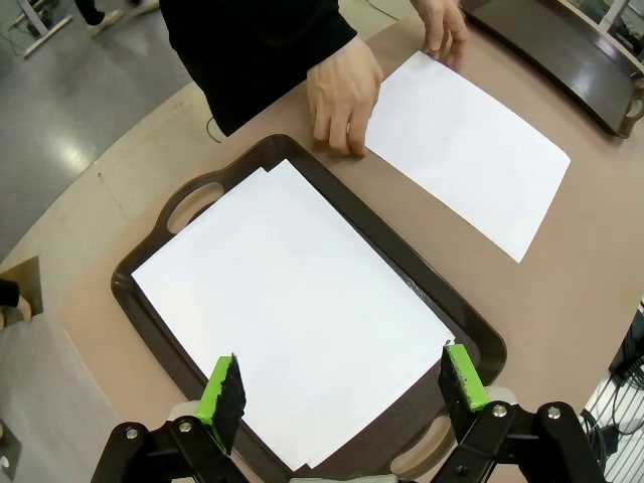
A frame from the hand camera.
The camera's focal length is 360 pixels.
From where the picture was taken, the filled tray @ (151, 333) is about 383 millimeters away.
The distance between the camera and the spot at (432, 222) comes out to 430 millimeters.
From where the picture was taken, the spot at (317, 440) is about 361 millimeters away.
The spot at (73, 92) and the filled tray @ (151, 333) sit about 2077 millimeters from each other.
From the lens, the spot at (181, 378) is about 367 millimeters away.
The camera sees the spot at (30, 99) at a depth of 1610 millimeters.
In this photo, of the spot at (73, 92) and the spot at (91, 255), the more distant one is the spot at (73, 92).
